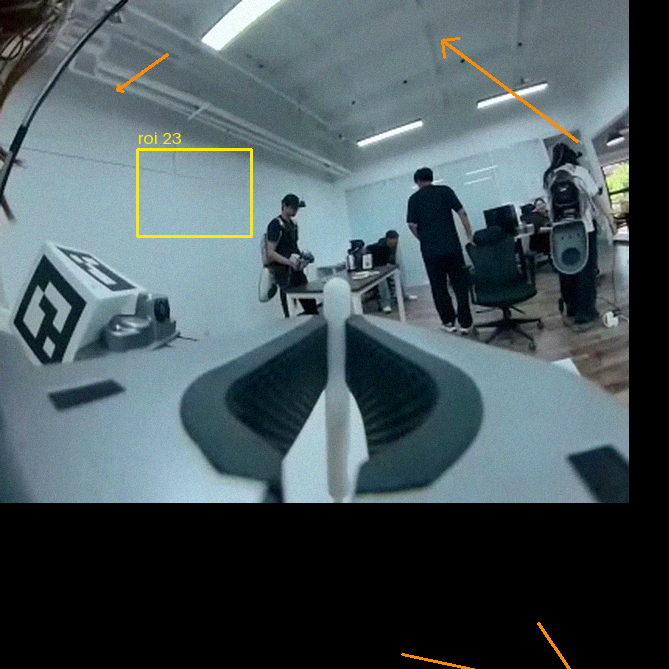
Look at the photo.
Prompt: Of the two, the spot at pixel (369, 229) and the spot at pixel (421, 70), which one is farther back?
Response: spot at pixel (369, 229)

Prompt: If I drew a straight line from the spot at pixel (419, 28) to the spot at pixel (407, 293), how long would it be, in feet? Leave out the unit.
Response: 14.9

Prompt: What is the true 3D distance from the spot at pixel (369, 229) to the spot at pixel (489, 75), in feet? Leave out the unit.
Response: 13.9

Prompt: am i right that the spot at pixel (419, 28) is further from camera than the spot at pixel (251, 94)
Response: no

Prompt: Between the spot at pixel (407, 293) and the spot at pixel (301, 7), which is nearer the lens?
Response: spot at pixel (301, 7)

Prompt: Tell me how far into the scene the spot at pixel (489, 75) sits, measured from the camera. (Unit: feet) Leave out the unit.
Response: 9.9

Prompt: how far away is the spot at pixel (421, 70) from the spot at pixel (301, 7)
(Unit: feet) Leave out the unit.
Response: 8.1

